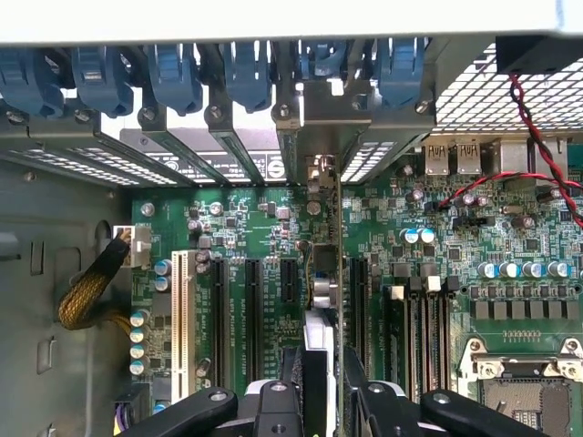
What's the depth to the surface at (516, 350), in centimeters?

20.8 centimeters.

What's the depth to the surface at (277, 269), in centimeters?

21.5 centimeters.

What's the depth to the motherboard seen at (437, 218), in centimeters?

21.4 centimeters.

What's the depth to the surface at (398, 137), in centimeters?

11.8 centimeters.

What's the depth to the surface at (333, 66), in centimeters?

10.0 centimeters.

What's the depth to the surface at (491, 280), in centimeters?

21.1 centimeters.

